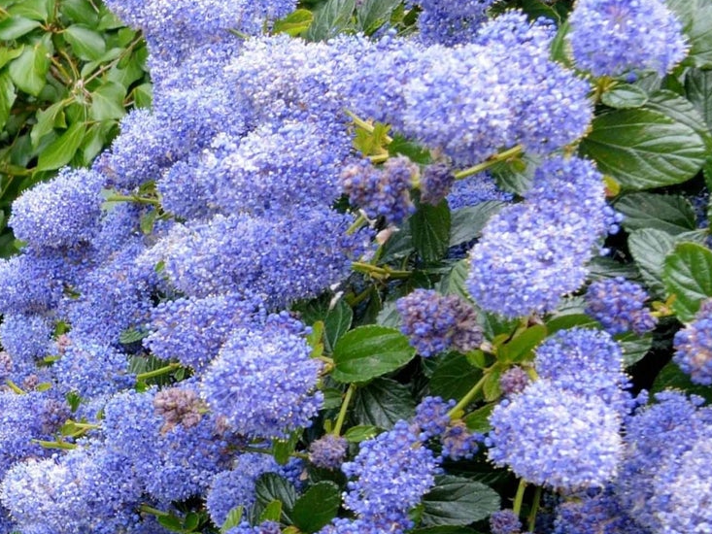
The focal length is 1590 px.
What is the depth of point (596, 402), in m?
0.978
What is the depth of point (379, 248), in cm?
110.7
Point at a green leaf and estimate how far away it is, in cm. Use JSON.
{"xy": [648, 144], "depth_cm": 103.5}
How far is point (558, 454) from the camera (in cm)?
96.9
